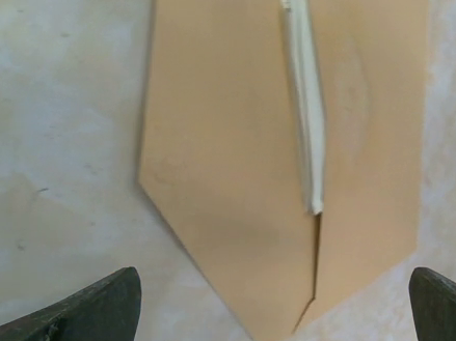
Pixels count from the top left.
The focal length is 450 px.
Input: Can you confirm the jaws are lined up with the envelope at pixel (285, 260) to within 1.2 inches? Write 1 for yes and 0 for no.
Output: 0
